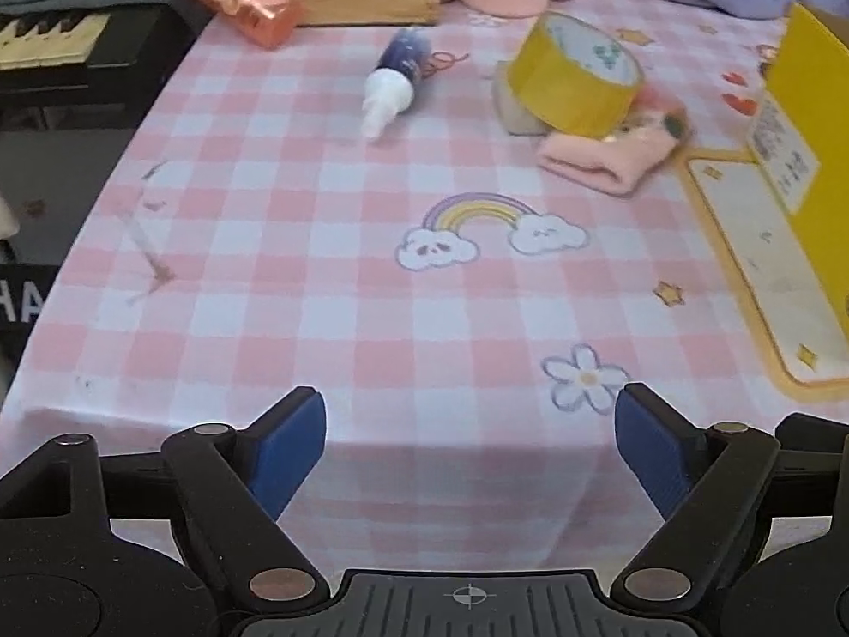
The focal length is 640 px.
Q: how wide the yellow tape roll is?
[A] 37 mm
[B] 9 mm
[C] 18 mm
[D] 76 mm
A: D
